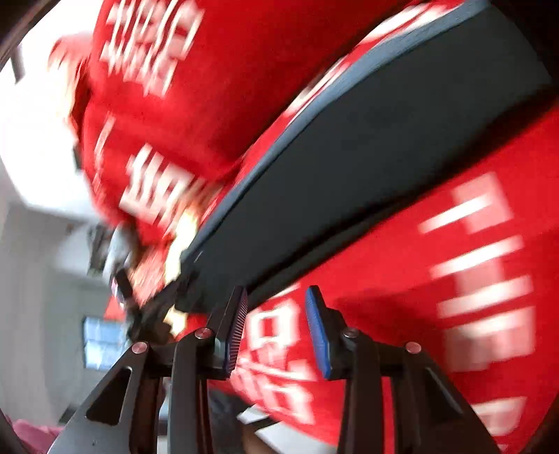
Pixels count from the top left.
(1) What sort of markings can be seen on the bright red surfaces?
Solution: They have bold white markings that look like printed lettering.
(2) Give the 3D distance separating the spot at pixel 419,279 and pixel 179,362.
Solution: 13.2 cm
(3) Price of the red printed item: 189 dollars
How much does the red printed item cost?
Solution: 189 dollars
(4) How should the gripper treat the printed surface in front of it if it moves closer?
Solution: Approach slowly and press gently so the printing isn't scratched or the surface dented.
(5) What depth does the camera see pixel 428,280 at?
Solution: 10.5 cm
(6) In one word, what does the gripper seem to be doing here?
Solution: Reaching
